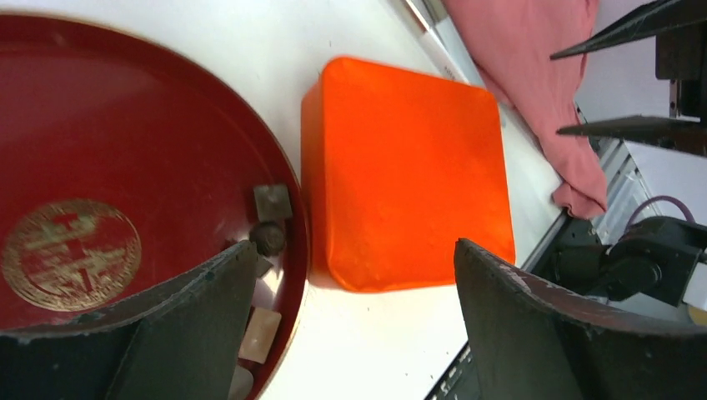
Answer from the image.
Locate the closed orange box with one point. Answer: (408, 167)
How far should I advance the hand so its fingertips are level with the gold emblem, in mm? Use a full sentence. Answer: The remaining forward travel before the fingers are even with the gold emblem is 38 millimeters.
